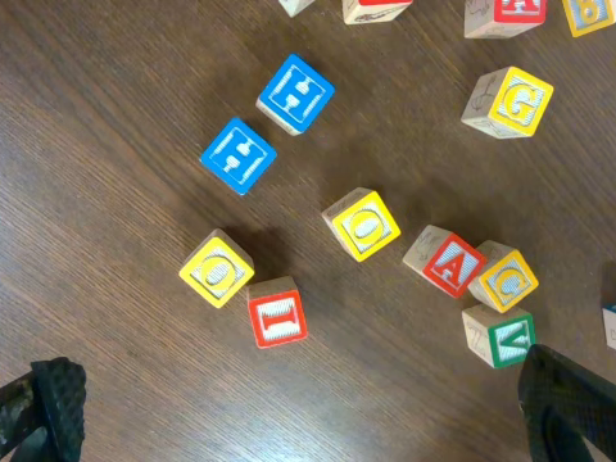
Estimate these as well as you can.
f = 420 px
Out of the spot at pixel (282, 392) and the red-lettered cube at (277, 315), closest to the camera is the red-lettered cube at (277, 315).
The spot at pixel (325, 302) lies at roughly 27 centimeters from the camera.
For the spot at pixel (407, 374) versus the spot at pixel (58, 28), the deeper object is the spot at pixel (407, 374).
The photo places the spot at pixel (564, 190) at a depth of 29 centimeters.
The spot at pixel (214, 395) appears at a camera distance of 27 centimeters.
From the look of it, the spot at pixel (612, 190) is 29 centimeters from the camera.
